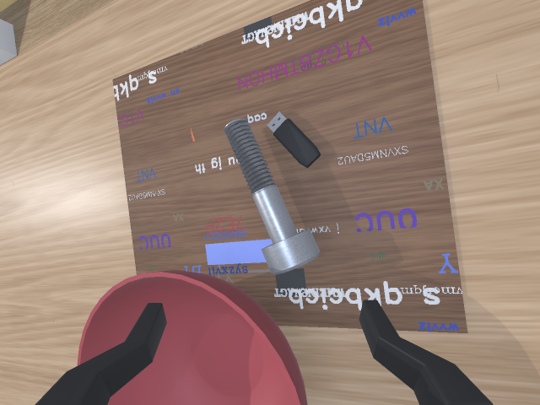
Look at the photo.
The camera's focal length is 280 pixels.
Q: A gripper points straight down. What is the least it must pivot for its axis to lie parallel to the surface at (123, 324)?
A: 23 degrees
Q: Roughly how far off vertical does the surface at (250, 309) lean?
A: 11 degrees
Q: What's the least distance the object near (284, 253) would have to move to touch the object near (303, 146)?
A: 0.012 m
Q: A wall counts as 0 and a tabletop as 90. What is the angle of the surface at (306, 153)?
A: 87 degrees
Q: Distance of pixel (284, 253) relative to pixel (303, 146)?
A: 0.079 m
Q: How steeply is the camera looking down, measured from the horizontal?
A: 69 degrees
